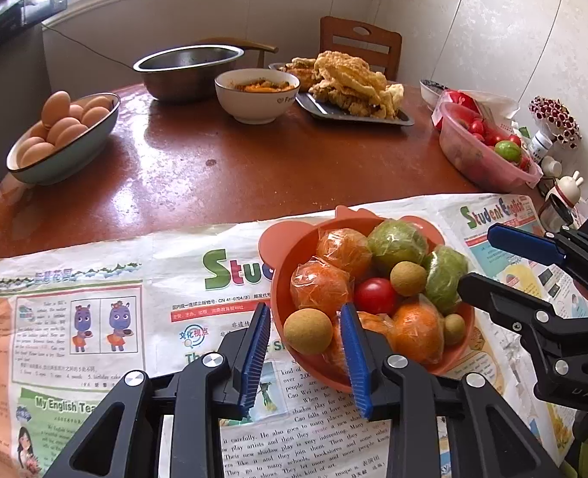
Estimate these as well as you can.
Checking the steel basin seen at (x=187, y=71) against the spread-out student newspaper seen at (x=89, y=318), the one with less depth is the spread-out student newspaper.
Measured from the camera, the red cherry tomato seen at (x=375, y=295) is 6.4 inches away.
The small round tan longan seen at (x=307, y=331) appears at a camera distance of 5.1 inches.
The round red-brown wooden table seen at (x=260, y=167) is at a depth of 10.8 inches.
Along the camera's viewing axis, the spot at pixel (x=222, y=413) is 2.6 inches out.
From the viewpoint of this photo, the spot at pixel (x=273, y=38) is 36.5 inches away.
